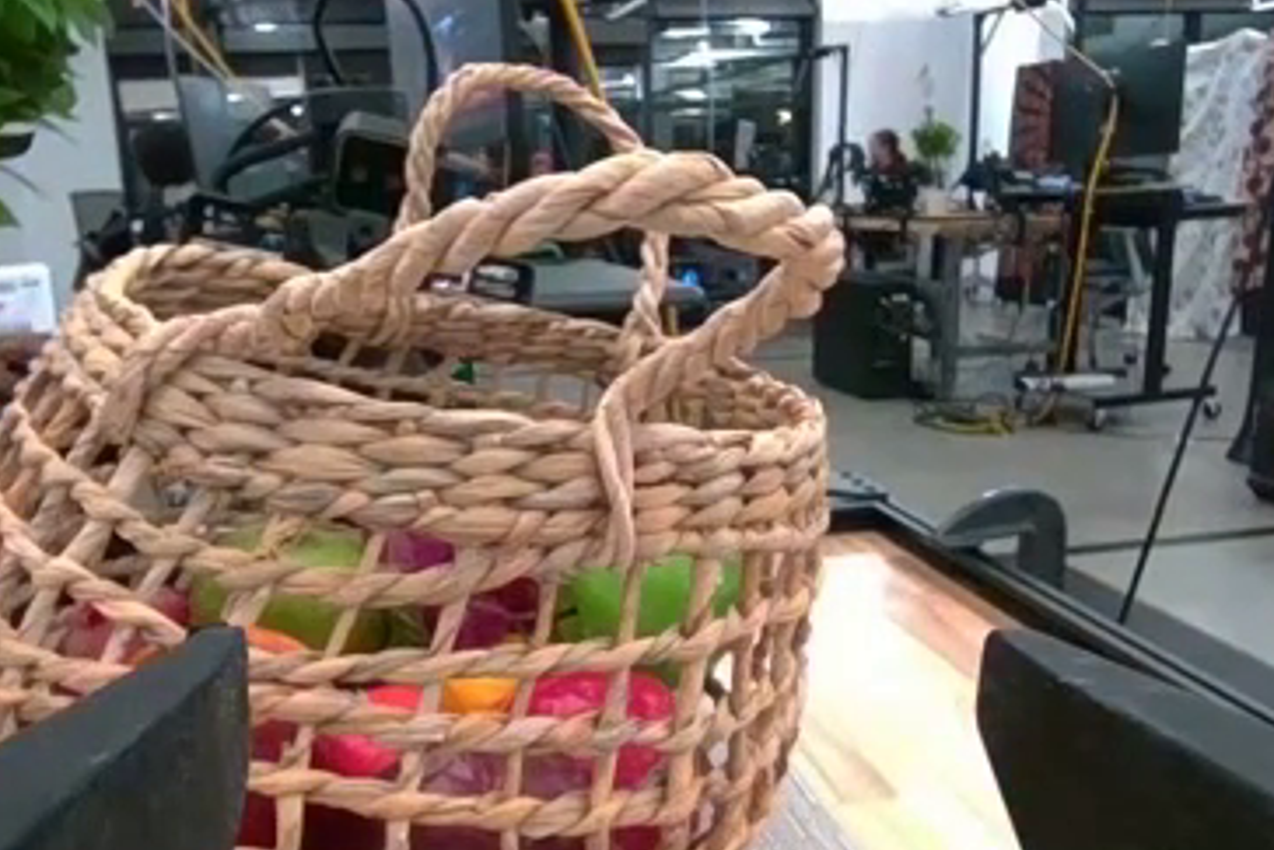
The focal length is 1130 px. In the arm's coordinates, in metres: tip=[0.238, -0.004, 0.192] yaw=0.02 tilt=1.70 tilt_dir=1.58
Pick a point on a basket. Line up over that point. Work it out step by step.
Basket: at (432, 610)
Where the gripper would land: below the picture
Offset right in the picture ~ -0.036 m
Offset up in the picture ~ 0.160 m
Picture right, in the arm's axes = (cos(yaw), sin(yaw)) = (cos(0.02), sin(0.02)) = (1.000, 0.020)
Picture up, in the arm's axes = (-sin(yaw), cos(yaw)) = (-0.020, 1.000)
Move = offset right * picture right + offset up * picture up = -0.036 * (1.000, 0.020) + 0.160 * (-0.020, 1.000) = (-0.039, 0.159) m
Target = tip + move = (0.238, -0.004) + (-0.039, 0.159) = (0.199, 0.155) m
Length of the move = sqrt((-0.039)**2 + 0.159**2) = 0.164 m
Lined up before moving (within 0.02 m)? 0.164 >= 0.02, so no
